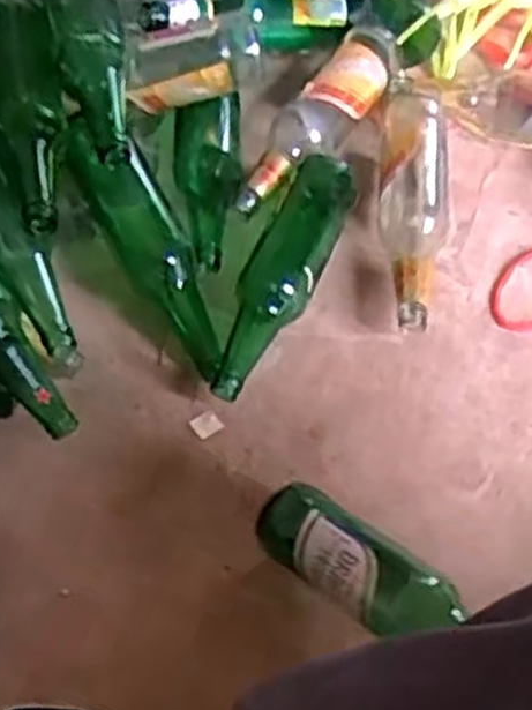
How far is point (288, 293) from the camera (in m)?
0.828
